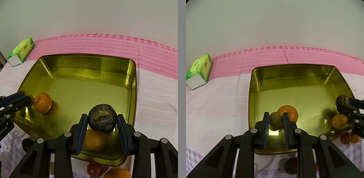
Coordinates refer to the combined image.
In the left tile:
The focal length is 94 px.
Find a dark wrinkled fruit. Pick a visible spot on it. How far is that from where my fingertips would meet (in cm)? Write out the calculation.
Where the fingertips would meet: at (103, 118), depth ≈ 12.9 cm
Dark wrinkled fruit: at (102, 121), depth ≈ 10.7 cm
Ahead = object depth - fingertip depth = 10.7 - 12.9 = -2.2 cm
Right of the fingertips ≈ -0.1 cm
Down from the fingertips ≈ -0.3 cm
Distance = √(ahead² + right² + down²) = √((-2.2)² + (-0.1)² + (-0.3)²) = 2.2 cm
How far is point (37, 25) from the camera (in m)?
0.28
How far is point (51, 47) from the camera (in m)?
0.30
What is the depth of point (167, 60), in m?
0.23
